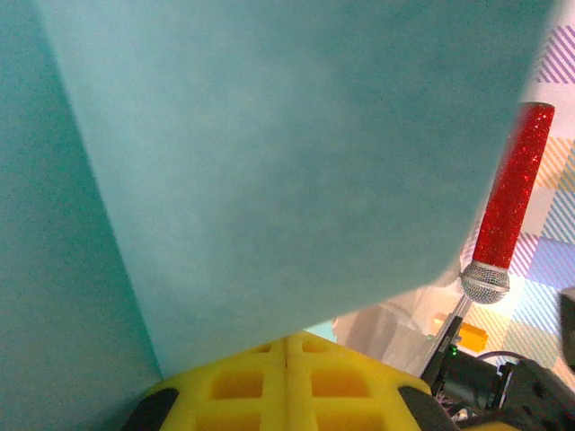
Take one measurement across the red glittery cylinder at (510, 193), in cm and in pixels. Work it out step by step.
True size ≈ 18.4 cm
Edge pixels: (489, 264), (537, 103)
Size in the image = sqrt((537 - 489)^2 + (264 - 103)^2) = 168 px
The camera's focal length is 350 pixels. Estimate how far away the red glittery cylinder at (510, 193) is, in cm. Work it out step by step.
Depth = focal length * true size / size in the image = 350 * 18.4 / 168 = 38.3 cm
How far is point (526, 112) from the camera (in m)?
0.384
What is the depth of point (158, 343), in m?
0.062
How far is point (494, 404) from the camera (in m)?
0.415
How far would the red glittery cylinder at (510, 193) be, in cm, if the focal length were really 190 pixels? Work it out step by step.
Depth = focal length * true size / size in the image = 190 * 18.4 / 168 = 20.8 cm
